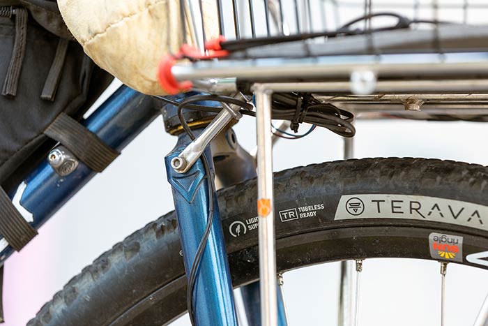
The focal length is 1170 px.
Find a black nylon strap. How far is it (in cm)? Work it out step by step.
Pixel: (81, 142)
Opposite edges: (52, 121), (110, 163)
Size in pixels = sqrt((110 - 52)^2 + (163 - 121)^2) = 72 px
Real size ≈ 6.0 cm
Distance = focal length * real size / size in pixels = 1170 * 6.0 / 72 = 97.5 cm
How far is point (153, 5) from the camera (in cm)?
75.6
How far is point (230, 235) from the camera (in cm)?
89.5
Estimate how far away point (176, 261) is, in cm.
90.6
